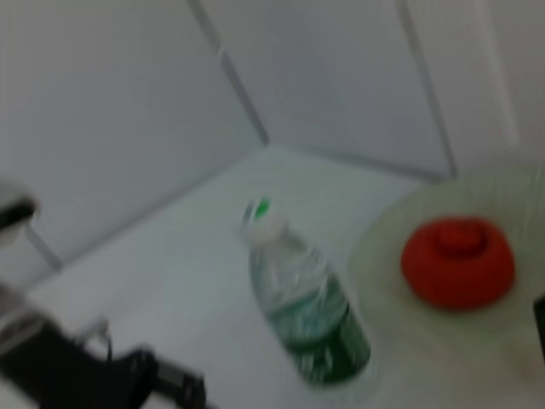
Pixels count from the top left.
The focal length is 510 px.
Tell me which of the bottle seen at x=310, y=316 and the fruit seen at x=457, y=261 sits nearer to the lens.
the bottle

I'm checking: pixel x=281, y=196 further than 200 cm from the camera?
no

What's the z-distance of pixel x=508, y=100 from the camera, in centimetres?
around 45.7 cm

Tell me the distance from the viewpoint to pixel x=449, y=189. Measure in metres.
around 0.482 m

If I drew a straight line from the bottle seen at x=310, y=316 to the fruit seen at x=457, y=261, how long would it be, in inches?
around 5.3 in

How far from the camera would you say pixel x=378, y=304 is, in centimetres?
around 42.7 cm

